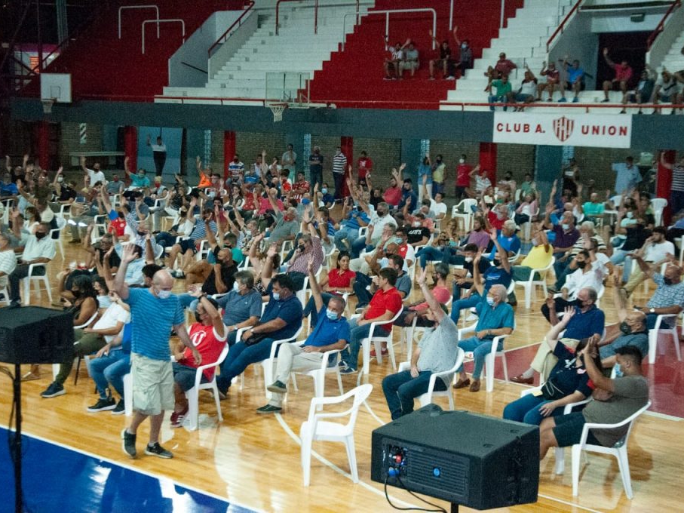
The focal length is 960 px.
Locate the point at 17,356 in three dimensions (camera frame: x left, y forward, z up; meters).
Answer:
(2.04, 6.00, -0.63)

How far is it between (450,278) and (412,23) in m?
12.4

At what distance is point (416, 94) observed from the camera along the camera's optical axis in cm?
2322

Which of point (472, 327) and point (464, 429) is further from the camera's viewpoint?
point (472, 327)

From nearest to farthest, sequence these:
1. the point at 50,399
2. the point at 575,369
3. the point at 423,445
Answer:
the point at 423,445
the point at 575,369
the point at 50,399

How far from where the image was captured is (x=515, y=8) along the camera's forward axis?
24224 mm

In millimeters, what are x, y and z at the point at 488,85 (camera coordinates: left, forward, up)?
(-3248, 21223, 3792)

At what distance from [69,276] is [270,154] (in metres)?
19.6

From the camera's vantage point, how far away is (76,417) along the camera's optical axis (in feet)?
27.3

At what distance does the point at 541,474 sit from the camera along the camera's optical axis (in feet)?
23.7

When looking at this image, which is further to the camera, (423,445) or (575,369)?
(575,369)

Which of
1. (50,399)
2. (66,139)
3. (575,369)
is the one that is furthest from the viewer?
(66,139)

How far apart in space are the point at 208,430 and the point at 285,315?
4.63 ft

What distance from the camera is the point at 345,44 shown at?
26.3m

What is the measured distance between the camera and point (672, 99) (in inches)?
724

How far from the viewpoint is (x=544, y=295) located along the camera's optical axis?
46.1 ft

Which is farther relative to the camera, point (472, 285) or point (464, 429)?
point (472, 285)

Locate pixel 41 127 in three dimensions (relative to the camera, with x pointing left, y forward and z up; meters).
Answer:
(9.49, 30.21, 4.06)

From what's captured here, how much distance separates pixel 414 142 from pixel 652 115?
28.5 ft

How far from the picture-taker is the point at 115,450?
753cm

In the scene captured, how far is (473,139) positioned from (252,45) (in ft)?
32.8

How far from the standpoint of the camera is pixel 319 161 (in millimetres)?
24718

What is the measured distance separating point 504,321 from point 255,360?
239 cm
